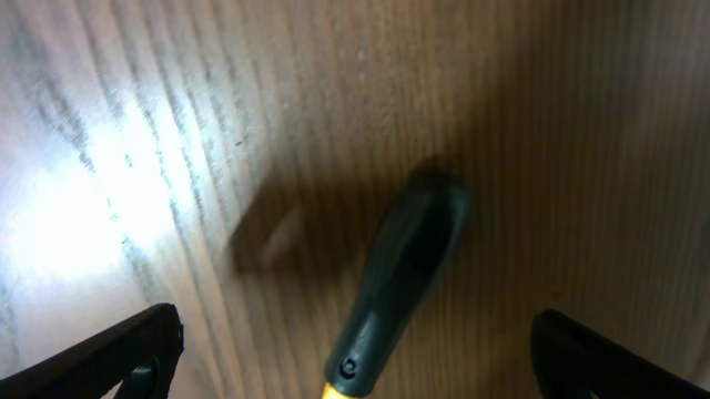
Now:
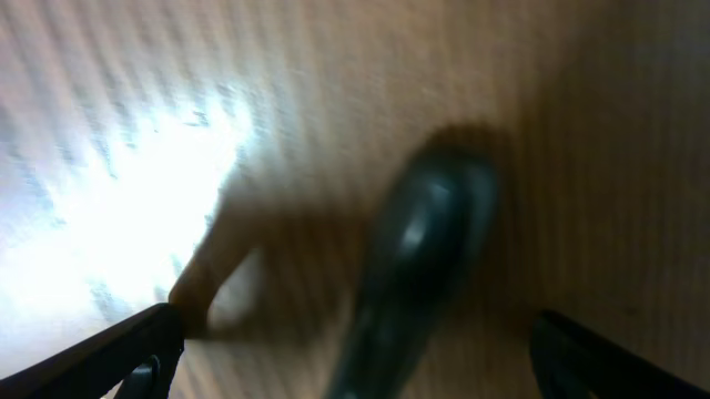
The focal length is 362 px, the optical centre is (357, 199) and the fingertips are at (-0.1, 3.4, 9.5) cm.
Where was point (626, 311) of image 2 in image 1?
[553, 294]
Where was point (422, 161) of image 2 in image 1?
[417, 182]
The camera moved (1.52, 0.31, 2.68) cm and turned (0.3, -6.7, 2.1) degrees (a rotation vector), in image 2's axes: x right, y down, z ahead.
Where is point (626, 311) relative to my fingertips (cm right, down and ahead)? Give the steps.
Same point in image 1: (553, 294)
Lens distortion: small
With the camera's turn undone = (553, 294) rotated by (-0.3, 6.7, -2.1) degrees = (616, 295)
Disparity in y = 295 - 311 = -16 px
Pixels from centre = 295 - 199 = 96 px
Depth = (focal length × move down - pixels from centre × move ahead) / disparity = (362 × 0.31 - 96 × 2.68) / (-16) = (112.22 - 257.28) / (-16) = -145.06 / (-16) = 9.1 cm
Right of the camera = (x - centre x) × depth / focal length = (626 - 357) × 9.1 / 362 = 6.8 cm
Down from the camera = (y - centre y) × depth / focal length = (311 - 199) × 9.1 / 362 = 2.8 cm
Offset = (right, down, depth) - fingertips = (6.8, 2.8, 9.1) - (-0.1, 3.4, 9.5) = (6.9, -0.6, -0.4) cm
Between the fingers? no
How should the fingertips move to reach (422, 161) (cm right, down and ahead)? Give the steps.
Same point in image 1: (417, 182)
Lens distortion: small
With the camera's turn undone = (417, 182) rotated by (-0.3, 6.7, -2.1) degrees = (461, 180)
Disparity in x = 461 - 422 = 39 px
Pixels from centre = 461 - 357 = 104 px
Depth = (focal length × move right - pixels from centre × move ahead) / disparity = (362 × 1.52 - 104 × 2.68) / 39 = (550.24 - 278.72) / 39 = 271.52 / 39 = 7.0 cm
Right of the camera = (x - centre x) × depth / focal length = (422 - 357) × 7.0 / 362 = 1.3 cm
Down from the camera = (y - centre y) × depth / focal length = (161 - 199) × 7.0 / 362 = -0.7 cm
Offset = (right, down, depth) - fingertips = (1.3, -0.7, 7.0) - (-0.1, 3.4, 9.5) = (1.4, -4.1, -2.5) cm
Between the fingers? no
